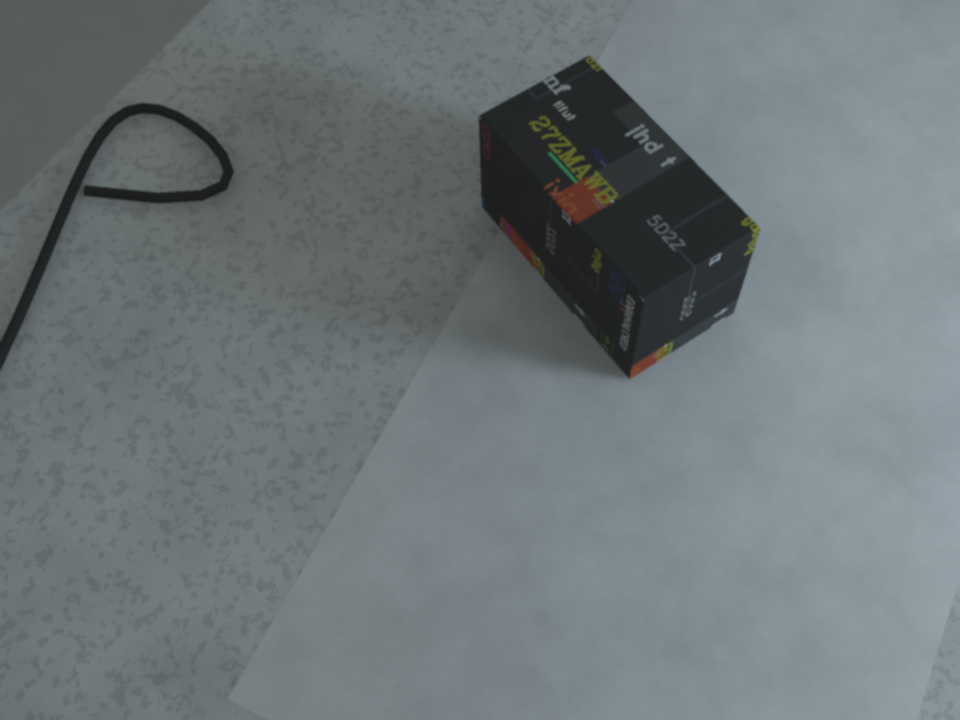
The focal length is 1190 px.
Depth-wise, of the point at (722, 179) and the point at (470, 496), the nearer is the point at (470, 496).
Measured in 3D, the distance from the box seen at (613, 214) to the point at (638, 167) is 29 mm.
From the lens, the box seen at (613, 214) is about 537 mm away.
